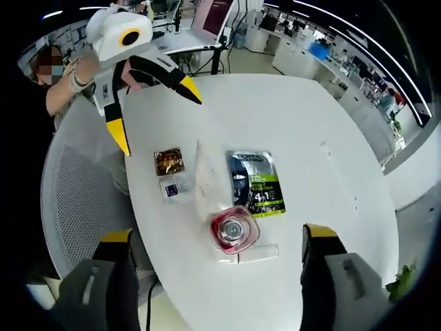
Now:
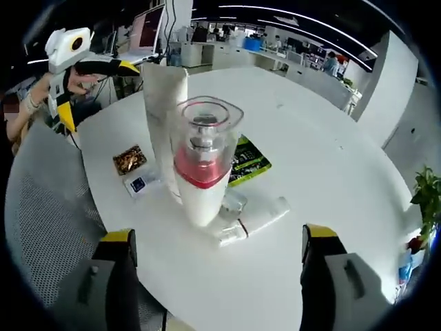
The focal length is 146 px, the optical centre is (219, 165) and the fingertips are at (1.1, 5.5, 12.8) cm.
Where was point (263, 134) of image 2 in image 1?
[294, 172]
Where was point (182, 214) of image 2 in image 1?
[201, 230]
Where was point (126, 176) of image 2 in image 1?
[163, 177]
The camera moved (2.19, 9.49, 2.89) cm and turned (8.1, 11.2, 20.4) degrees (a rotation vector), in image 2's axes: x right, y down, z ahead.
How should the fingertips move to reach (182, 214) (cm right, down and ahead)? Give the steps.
Match in image 1: (201, 230)
Lens distortion: too large to triangulate
Depth by eye ≈ 19.9 cm
Right of the camera ≈ -5.4 cm
Down from the camera ≈ 7.2 cm
From the fingertips = (right, down, depth) − fingertips = (-5.4, 7.2, 19.9) − (1.1, 5.5, 12.8) = (-6.5, 1.7, 7.1) cm
If I closed now, would that point be between the fingertips? no
